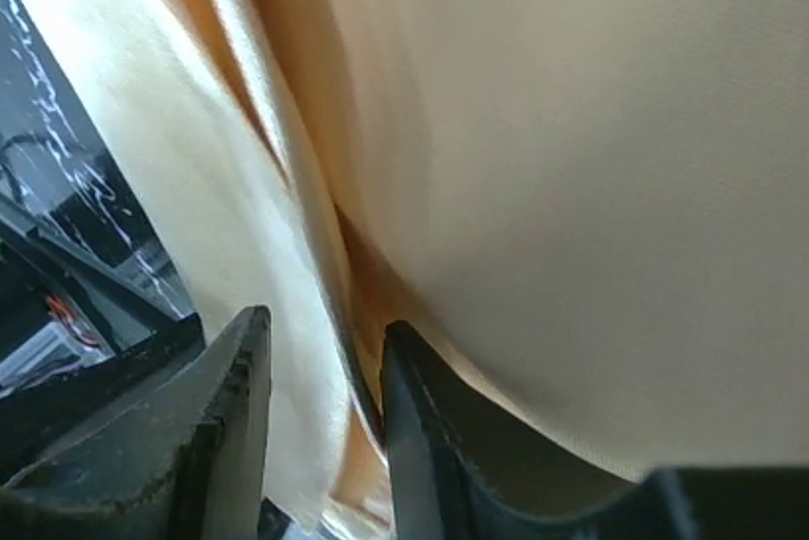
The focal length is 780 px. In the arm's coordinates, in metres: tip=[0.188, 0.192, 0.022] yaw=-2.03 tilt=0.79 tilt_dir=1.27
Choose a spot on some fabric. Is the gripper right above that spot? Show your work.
Fabric: at (600, 12)
Going straight down, the gripper lands at: (319, 328)
Offset right in the image ≈ 0.028 m
Offset up in the image ≈ 0.086 m
Image right, in the arm's axes = (cos(yaw), sin(yaw)) = (cos(-2.03), sin(-2.03)) = (-0.443, -0.896)
Image up, in the arm's axes = (-sin(yaw), cos(yaw)) = (0.896, -0.443)
Move = offset right × image right + offset up × image up = 0.028 × (-0.443, -0.896) + 0.086 × (0.896, -0.443) = (0.065, -0.063) m
New position = tip + move = (0.188, 0.192) + (0.065, -0.063) = (0.253, 0.129) m
Distance to move = √(0.065² + (-0.063)²) = 0.091 m
Lined up (within 0.02 m)? 0.091 ≥ 0.02, so no
